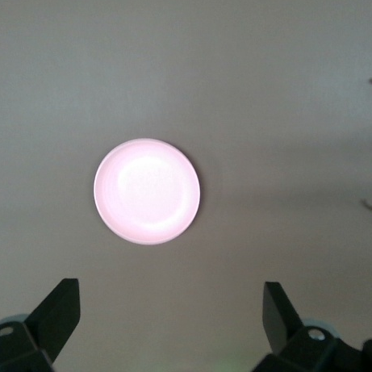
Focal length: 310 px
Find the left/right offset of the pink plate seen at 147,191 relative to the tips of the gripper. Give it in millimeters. It comes to 75 mm left.
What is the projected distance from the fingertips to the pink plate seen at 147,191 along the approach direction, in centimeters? About 43.7 cm along the axis.
